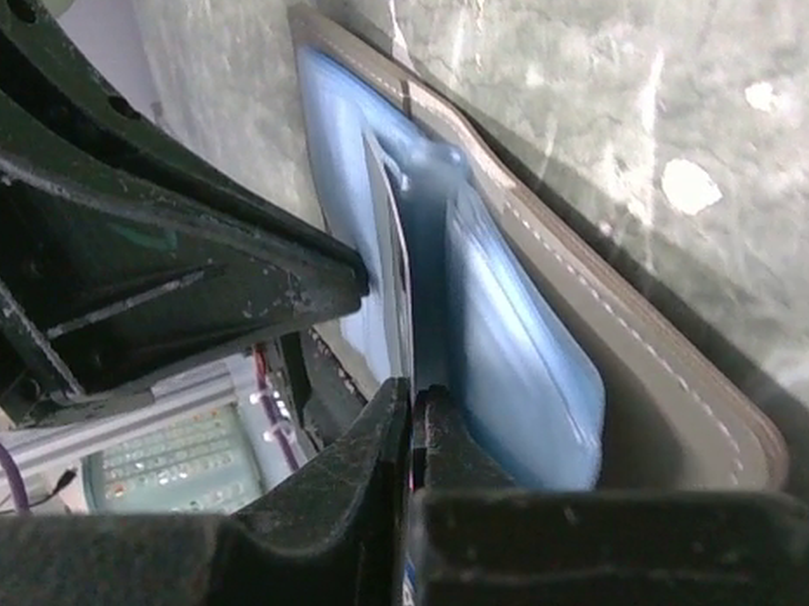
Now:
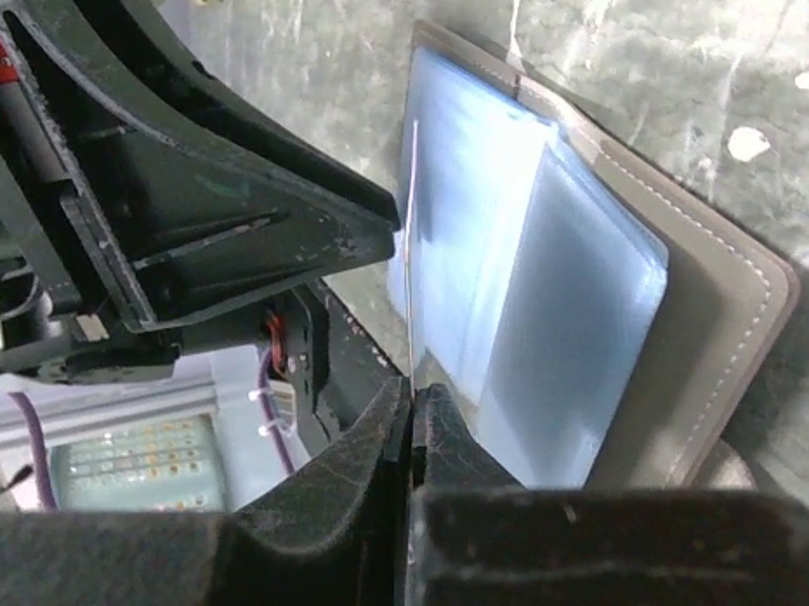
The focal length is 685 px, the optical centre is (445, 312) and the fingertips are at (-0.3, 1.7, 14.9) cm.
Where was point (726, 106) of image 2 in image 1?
[653, 130]
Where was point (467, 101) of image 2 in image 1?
[358, 113]
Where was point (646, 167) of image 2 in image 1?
[562, 227]
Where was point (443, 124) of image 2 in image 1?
[337, 138]
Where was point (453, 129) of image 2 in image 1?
[344, 147]
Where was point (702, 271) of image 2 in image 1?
[649, 400]
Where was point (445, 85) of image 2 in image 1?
[332, 91]
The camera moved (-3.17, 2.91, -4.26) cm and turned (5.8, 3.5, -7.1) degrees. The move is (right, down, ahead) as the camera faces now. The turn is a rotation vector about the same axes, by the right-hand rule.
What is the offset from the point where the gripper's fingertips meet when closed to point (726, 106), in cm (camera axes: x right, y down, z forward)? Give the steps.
In image 1: (653, 130)
Lens distortion: small
Corrected for the turn = (653, 130) rotated by (-5.8, -3.5, 7.1) degrees = (620, 228)
Shift in y = 228 - 106 = 122 px
Pixels from centre = 228 - 312 = -84 px
Depth = (focal length * move down - pixels from centre * move ahead) / shift = (685 * 2.91 - (-84) * (-4.26)) / 122 = (1993.35 - 357.84) / 122 = 1635.51 / 122 = 13.4 cm
Right of the camera = (x - centre x) * depth / focal length = (726 - 445) * 13.4 / 685 = 5.5 cm
Down from the camera = (y - centre y) * depth / focal length = (106 - 312) * 13.4 / 685 = -4.0 cm
From the fingertips = (right, down, depth) - fingertips = (5.5, -4.0, 13.4) - (-0.3, 1.7, 14.9) = (5.8, -5.7, -1.5) cm
If I closed now, would that point be between the fingertips? no
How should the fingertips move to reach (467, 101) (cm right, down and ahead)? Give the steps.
In image 1: (358, 113)
Lens distortion: small
Corrected for the turn = (358, 113) rotated by (-5.8, -3.5, 7.1) degrees = (339, 173)
Shift in x = 339 - 467 = -128 px
Pixels from centre = 339 - 445 = -106 px
Depth = (focal length * move right - pixels from centre * move ahead) / shift = (685 * (-3.17) - (-106) * (-4.26)) / (-128) = (-2171.45 - 451.56) / (-128) = -2623.01 / (-128) = 20.5 cm
Right of the camera = (x - centre x) * depth / focal length = (467 - 445) * 20.5 / 685 = 0.7 cm
Down from the camera = (y - centre y) * depth / focal length = (101 - 312) * 20.5 / 685 = -6.3 cm
From the fingertips = (right, down, depth) - fingertips = (0.7, -6.3, 20.5) - (-0.3, 1.7, 14.9) = (1.0, -8.0, 5.6) cm
If I closed now, would that point be between the fingertips? no
